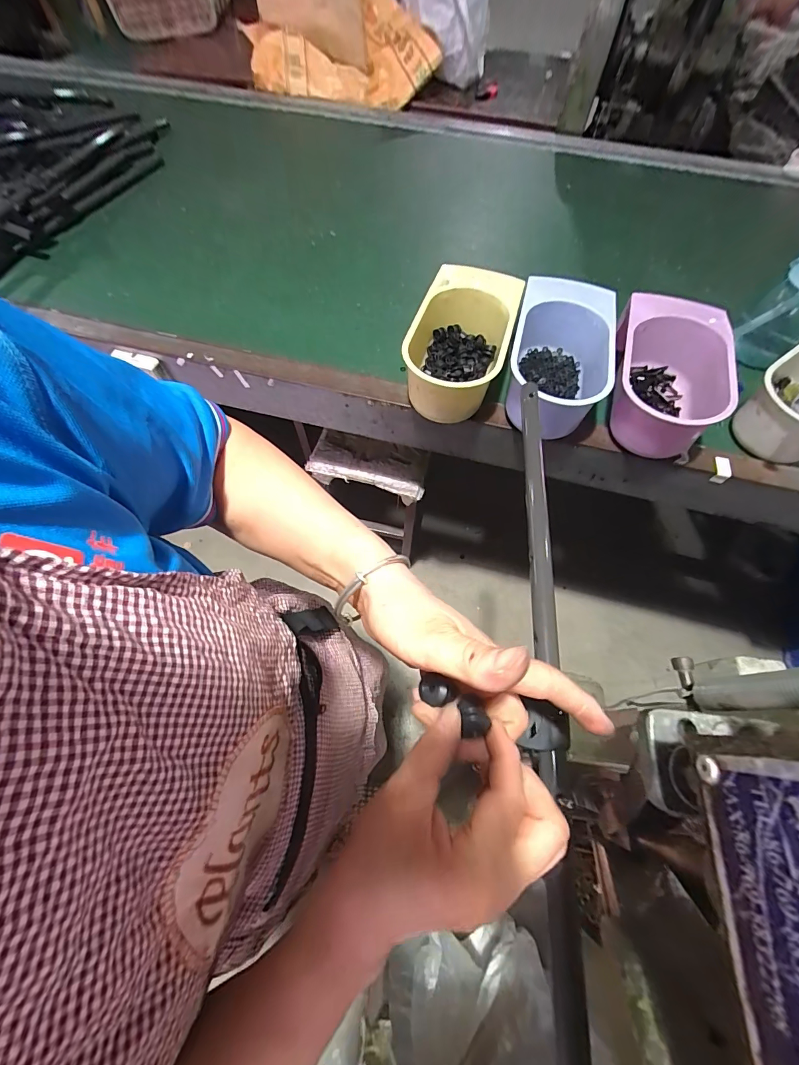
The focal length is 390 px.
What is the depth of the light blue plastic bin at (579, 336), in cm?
58.9
